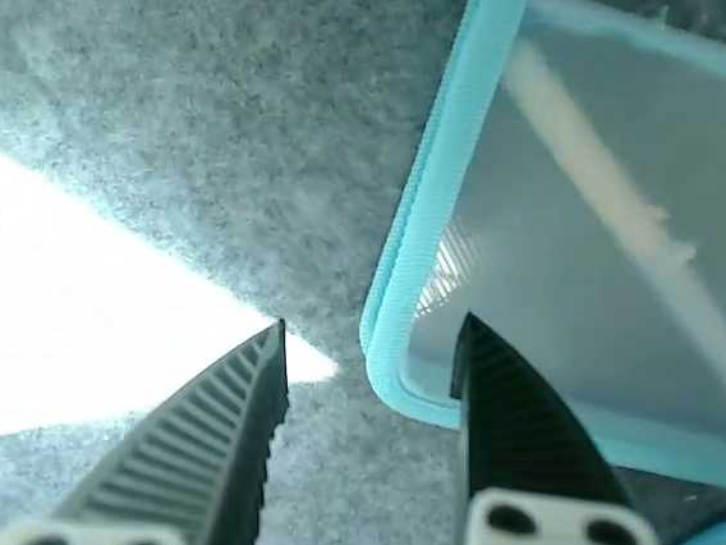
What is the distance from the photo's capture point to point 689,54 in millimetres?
158

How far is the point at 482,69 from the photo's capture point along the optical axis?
0.147 meters

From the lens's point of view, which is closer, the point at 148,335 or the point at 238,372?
the point at 238,372

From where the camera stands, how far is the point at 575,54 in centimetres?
15.7

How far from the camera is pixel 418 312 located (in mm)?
183

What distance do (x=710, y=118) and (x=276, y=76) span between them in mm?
122

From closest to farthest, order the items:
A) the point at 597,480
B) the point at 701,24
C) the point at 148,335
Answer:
the point at 597,480, the point at 701,24, the point at 148,335

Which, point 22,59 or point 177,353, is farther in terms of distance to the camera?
point 177,353

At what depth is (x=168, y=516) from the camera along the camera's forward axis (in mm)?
79

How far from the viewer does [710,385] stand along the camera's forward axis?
0.635 ft

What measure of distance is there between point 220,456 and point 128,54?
0.397 ft

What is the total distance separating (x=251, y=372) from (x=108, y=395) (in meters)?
0.107

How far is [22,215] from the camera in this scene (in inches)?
6.82

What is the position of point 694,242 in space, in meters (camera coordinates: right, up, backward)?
(0.099, 0.009, -0.177)

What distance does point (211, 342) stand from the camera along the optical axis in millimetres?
186

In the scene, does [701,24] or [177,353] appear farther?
[177,353]

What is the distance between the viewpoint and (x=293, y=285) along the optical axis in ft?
0.590

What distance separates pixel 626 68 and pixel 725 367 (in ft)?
0.338

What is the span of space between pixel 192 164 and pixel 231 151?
0.013 m

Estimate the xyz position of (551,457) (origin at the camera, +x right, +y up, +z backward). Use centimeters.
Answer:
(2.8, -2.8, -8.8)

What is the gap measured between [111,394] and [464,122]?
0.143 metres

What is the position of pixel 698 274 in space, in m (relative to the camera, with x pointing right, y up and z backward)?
(0.102, -0.001, -0.180)

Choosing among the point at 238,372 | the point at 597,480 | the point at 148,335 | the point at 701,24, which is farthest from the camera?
the point at 148,335
